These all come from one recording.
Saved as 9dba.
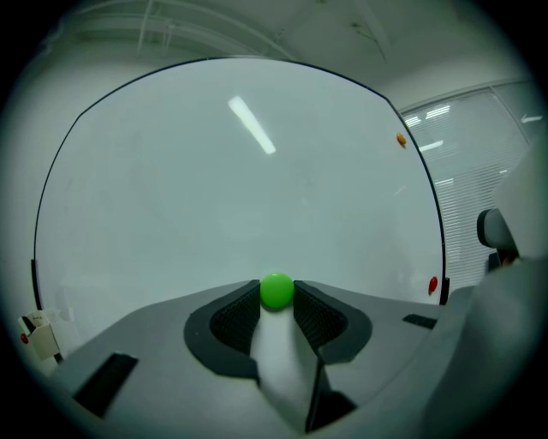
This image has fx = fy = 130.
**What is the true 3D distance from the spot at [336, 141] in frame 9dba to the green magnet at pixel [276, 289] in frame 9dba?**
0.192 m

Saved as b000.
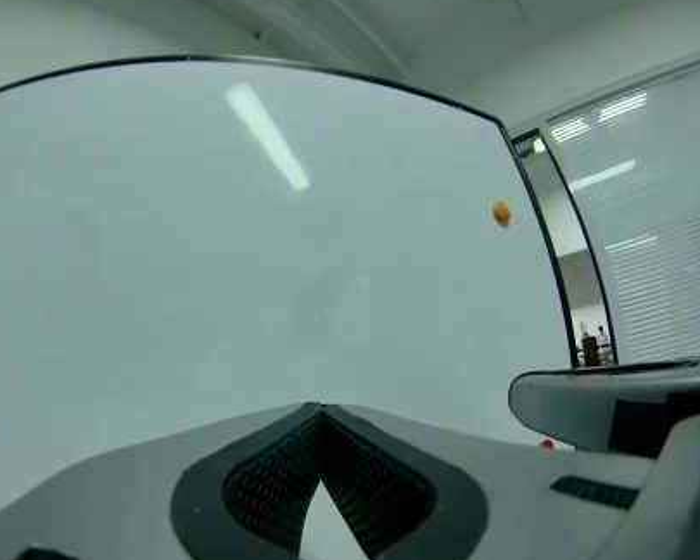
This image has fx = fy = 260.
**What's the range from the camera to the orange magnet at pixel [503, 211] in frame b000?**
0.335 m

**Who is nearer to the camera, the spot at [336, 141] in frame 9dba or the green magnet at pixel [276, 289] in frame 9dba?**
The green magnet at pixel [276, 289] in frame 9dba

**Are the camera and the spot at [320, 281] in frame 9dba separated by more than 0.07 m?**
Yes

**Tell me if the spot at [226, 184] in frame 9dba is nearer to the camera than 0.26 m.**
Yes

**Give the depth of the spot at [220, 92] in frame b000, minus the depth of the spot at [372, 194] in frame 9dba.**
0.128 m

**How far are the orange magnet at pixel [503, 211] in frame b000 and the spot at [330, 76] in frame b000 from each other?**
0.323 m

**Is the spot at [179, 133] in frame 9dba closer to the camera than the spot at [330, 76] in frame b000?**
Yes

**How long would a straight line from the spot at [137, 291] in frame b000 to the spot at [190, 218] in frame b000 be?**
0.082 m

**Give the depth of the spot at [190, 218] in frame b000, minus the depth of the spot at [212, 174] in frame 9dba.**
0.095 m

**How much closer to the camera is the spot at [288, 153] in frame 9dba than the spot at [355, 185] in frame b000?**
0.144 m

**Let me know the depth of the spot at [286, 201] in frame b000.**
0.247 m

